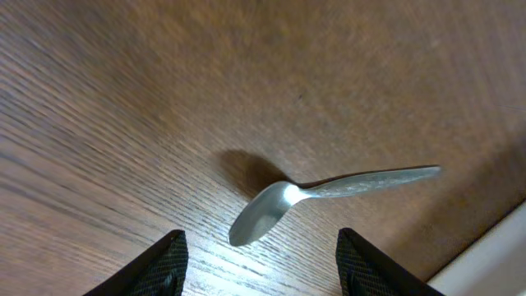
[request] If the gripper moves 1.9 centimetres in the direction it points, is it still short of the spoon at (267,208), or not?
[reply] yes
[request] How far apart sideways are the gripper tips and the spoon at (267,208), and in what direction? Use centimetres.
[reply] 0.3 centimetres to the right or so.
